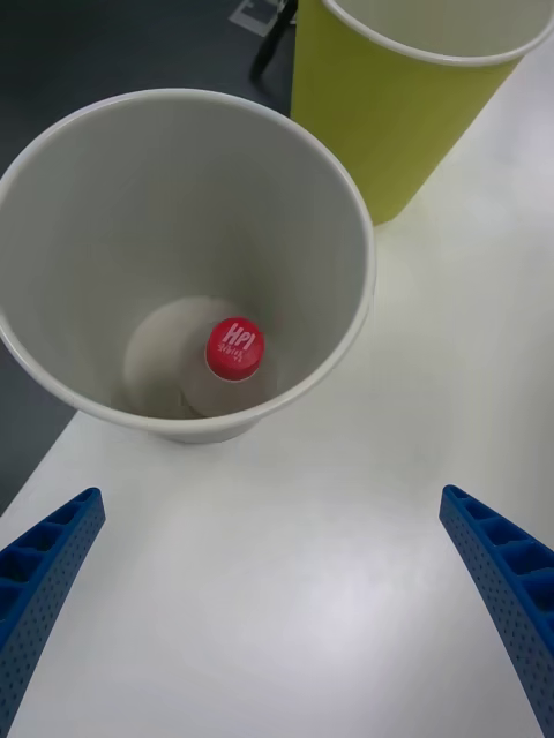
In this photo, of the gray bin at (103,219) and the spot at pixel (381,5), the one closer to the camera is the gray bin at (103,219).
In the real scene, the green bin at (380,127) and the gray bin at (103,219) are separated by 24cm, point to point.
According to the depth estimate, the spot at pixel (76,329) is 33cm from the camera.
